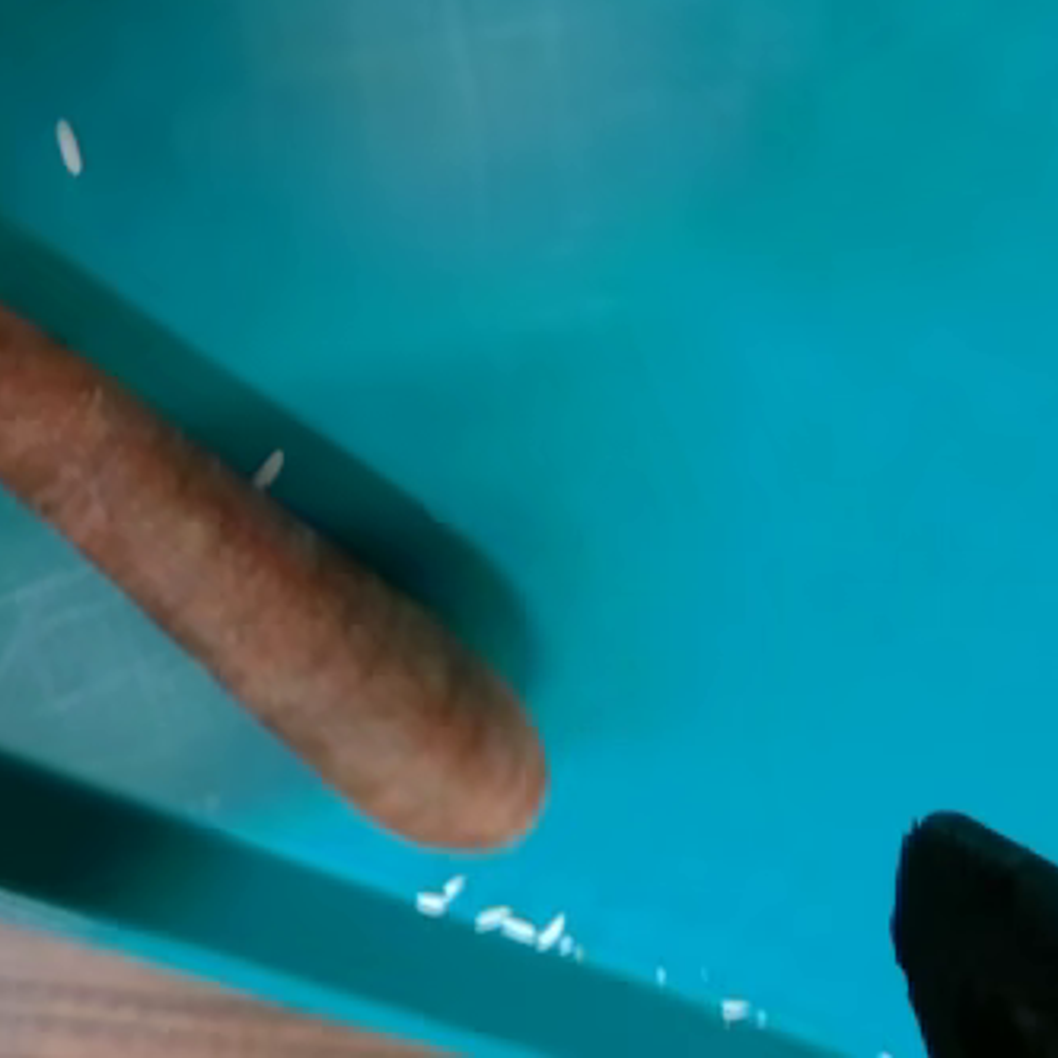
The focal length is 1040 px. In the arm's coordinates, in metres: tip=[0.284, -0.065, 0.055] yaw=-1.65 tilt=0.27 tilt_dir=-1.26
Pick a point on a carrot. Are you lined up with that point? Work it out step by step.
Carrot: at (320, 645)
Going straight down, the gripper lands at: (337, 641)
Offset right in the picture ≈ -0.003 m
Offset up in the picture ≈ 0.000 m
Picture right, in the arm's axes = (cos(yaw), sin(yaw)) = (cos(-1.65), sin(-1.65)) = (-0.079, -0.997)
Picture up, in the arm's axes = (-sin(yaw), cos(yaw)) = (0.997, -0.079)
Move = offset right * picture right + offset up * picture up = -0.003 * (-0.079, -0.997) + 0.000 * (0.997, -0.079) = (0.000, 0.003) m
Goal = tip + move = (0.284, -0.065) + (0.000, 0.003) = (0.284, -0.062) m
Length of the move = sqrt(0.000^2 + 0.003^2) = 0.003 m
Lined up (within 0.02 m)? 0.003 < 0.02, so yes
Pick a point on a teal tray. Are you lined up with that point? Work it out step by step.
Teal tray: at (795, 275)
Going straight down, the gripper lands at: (337, 641)
Offset right in the picture ≈ 0.072 m
Offset up in the picture ≈ 0.042 m
Picture right, in the arm's axes = (cos(yaw), sin(yaw)) = (cos(-1.65), sin(-1.65)) = (-0.079, -0.997)
Picture up, in the arm's axes = (-sin(yaw), cos(yaw)) = (0.997, -0.079)
Move = offset right * picture right + offset up * picture up = 0.072 * (-0.079, -0.997) + 0.042 * (0.997, -0.079) = (0.036, -0.075) m
Goal = tip + move = (0.284, -0.065) + (0.036, -0.075) = (0.320, -0.140) m
Length of the move = sqrt(0.036^2 + (-0.075)^2) = 0.083 m
Lined up (within 0.02 m)? 0.083 >= 0.02, so no
